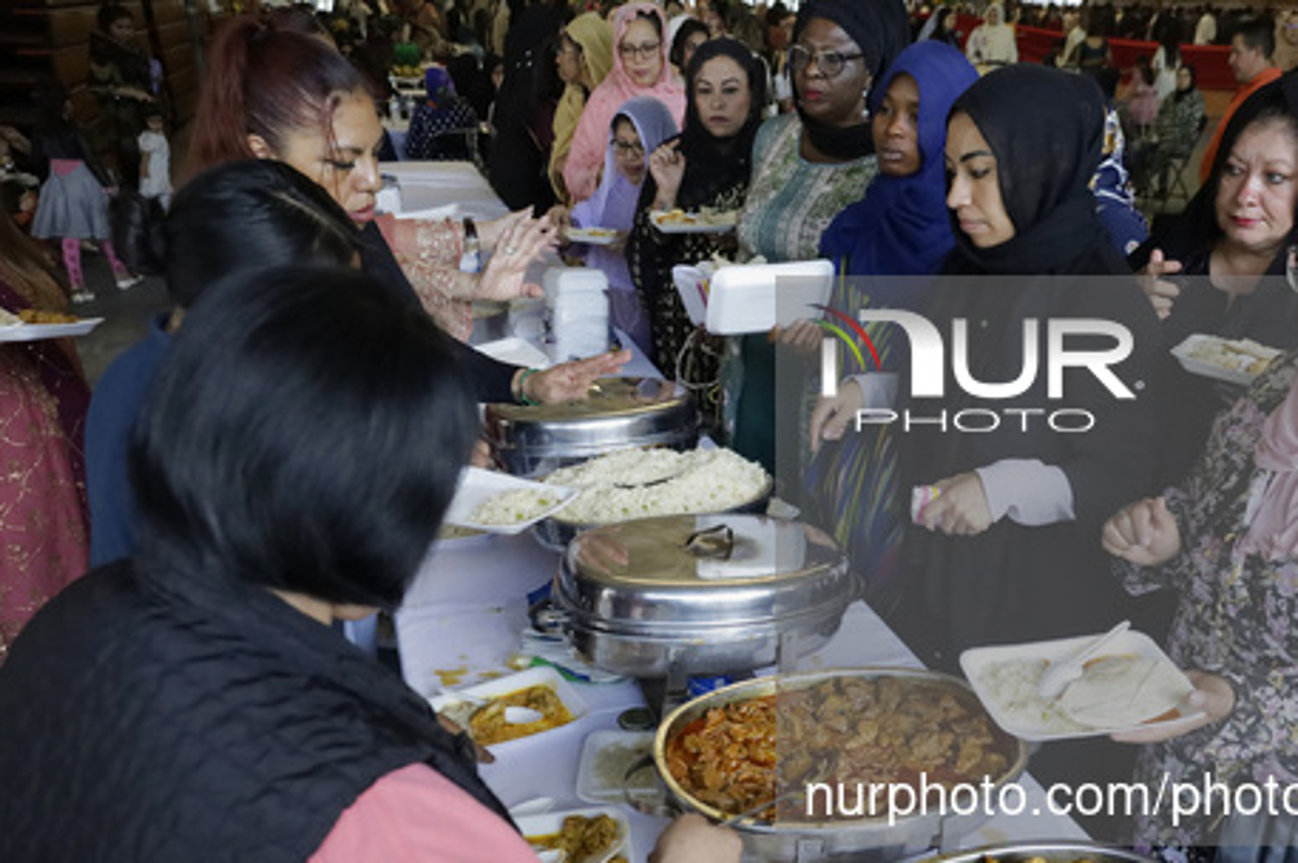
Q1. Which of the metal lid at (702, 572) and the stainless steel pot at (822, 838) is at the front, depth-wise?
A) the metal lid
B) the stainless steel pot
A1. B

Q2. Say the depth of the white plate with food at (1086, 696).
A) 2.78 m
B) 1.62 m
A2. B

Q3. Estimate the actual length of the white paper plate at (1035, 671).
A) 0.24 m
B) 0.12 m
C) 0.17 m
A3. A

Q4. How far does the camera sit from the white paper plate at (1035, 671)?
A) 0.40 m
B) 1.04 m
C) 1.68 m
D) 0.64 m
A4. C

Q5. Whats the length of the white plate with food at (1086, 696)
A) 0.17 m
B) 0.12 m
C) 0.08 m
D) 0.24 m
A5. D

